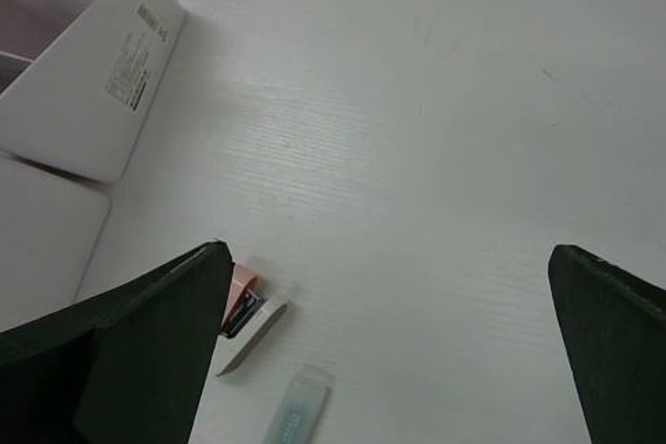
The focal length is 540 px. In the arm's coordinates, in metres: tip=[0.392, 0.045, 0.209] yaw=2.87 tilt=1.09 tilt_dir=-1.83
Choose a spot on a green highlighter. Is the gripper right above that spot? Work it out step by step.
Green highlighter: pixel (289, 432)
Going straight down, the gripper lands at: (405, 286)
Error right in the picture ≈ -0.071 m
Error up in the picture ≈ -0.087 m
Picture right, in the arm's axes = (cos(yaw), sin(yaw)) = (cos(2.87), sin(2.87)) = (-0.963, 0.268)
Picture up, in the arm's axes = (-sin(yaw), cos(yaw)) = (-0.268, -0.963)
Move = error right · picture right + error up · picture up = -0.071 · (-0.963, 0.268) + (-0.087) · (-0.268, -0.963) = (0.092, 0.065) m
Target = tip + move = (0.392, 0.045) + (0.092, 0.065) = (0.484, 0.110) m
Distance to move = √(0.092² + 0.065²) = 0.113 m
Lined up (within 0.02 m)? 0.113 ≥ 0.02, so no
